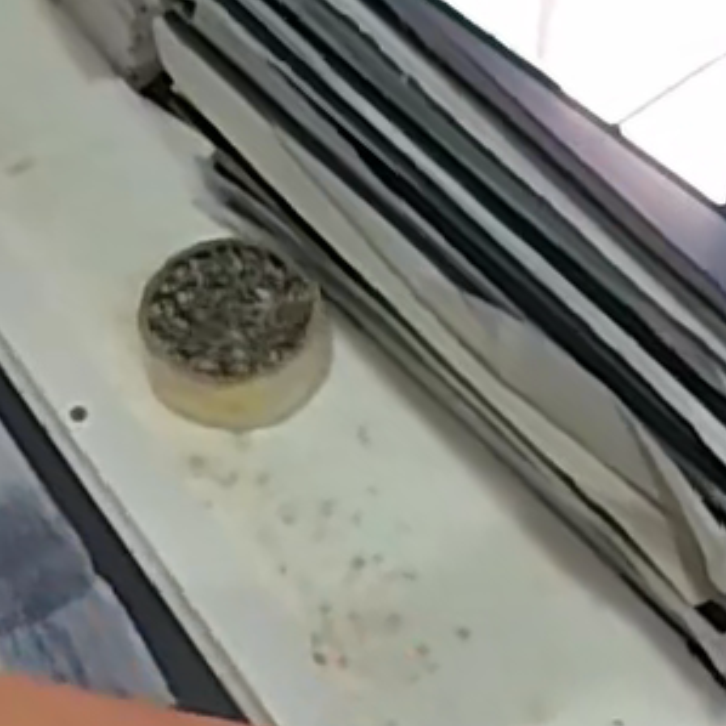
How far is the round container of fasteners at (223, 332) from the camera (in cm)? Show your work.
Endpoints: (234, 235), (234, 431)
Physical size ≈ 9.1 cm
Size in the image = 431 − 235 = 196 px
Focal length ≈ 1510 px
Distance = focal length × physical size ÷ size in the image = 1510 × 9.1 ÷ 196 = 70.1 cm
